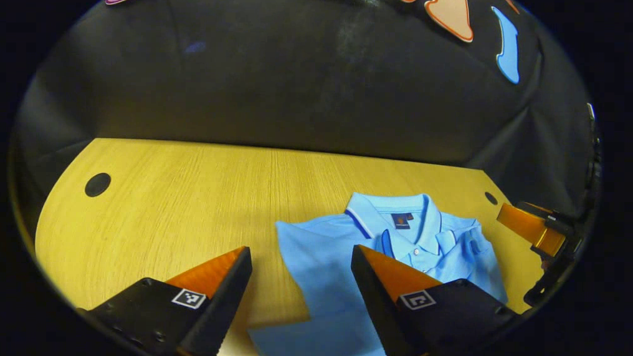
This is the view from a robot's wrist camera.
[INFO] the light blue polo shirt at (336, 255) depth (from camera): 7.6 inches
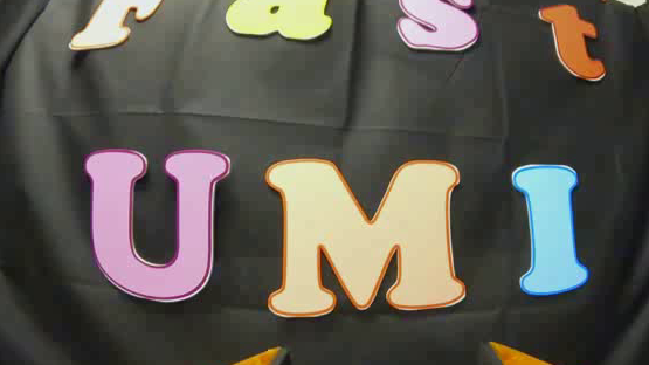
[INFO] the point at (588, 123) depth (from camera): 25.2 inches
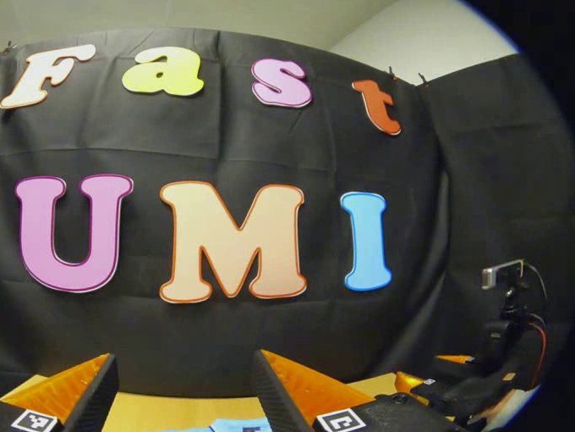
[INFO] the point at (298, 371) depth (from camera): 4.6 inches
